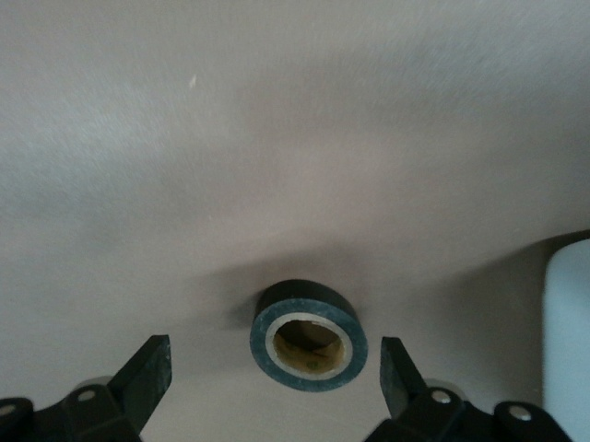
### Before I do anything, I need to know how wide the black tape roll at pixel [308, 341] is. Reply in plain English.
Approximately 5.2 centimeters.

### Looking at this photo, what's the depth of the black tape roll at pixel [308, 341]? Reply in plain English.
I'd estimate 17.6 centimeters.

